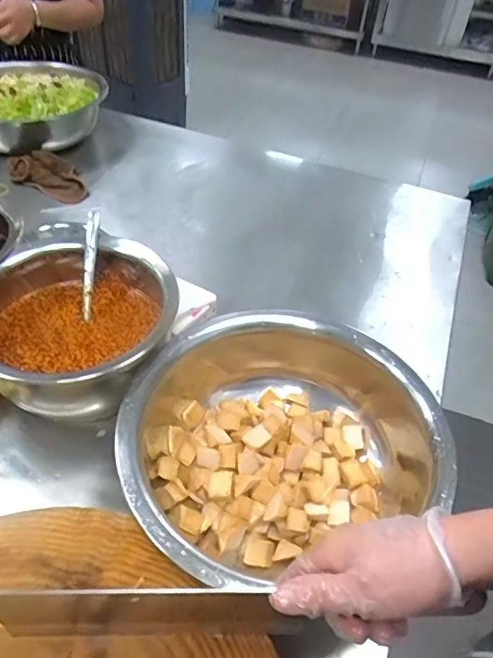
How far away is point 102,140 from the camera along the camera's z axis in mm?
1262

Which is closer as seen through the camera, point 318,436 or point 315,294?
point 318,436

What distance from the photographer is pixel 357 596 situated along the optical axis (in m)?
0.316

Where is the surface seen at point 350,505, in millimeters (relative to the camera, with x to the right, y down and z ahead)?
(116, 198, 568)

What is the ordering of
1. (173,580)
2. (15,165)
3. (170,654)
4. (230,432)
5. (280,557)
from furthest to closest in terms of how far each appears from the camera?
(15,165)
(230,432)
(280,557)
(173,580)
(170,654)

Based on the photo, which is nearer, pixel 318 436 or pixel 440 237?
pixel 318 436

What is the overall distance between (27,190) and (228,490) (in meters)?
0.809

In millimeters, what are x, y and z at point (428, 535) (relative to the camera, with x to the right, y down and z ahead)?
(116, 132, 324)

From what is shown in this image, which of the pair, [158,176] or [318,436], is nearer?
[318,436]

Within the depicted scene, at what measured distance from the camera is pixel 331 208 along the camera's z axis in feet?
3.330

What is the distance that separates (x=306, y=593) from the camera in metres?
0.326

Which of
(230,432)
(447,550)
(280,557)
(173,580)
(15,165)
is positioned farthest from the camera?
(15,165)

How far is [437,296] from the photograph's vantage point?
90.0cm

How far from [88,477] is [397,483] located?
1.332 feet

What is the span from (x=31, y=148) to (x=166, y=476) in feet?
2.950

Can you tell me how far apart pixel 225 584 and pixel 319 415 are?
0.273 meters

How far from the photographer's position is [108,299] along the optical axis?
27.97 inches

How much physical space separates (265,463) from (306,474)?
2.07 inches

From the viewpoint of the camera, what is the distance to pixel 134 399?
0.546 meters

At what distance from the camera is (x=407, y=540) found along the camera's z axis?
0.323m

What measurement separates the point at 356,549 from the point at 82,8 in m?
1.432

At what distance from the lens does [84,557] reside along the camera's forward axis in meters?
0.449

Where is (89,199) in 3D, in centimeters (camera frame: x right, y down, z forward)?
(-32.9, -27.1, 105.9)
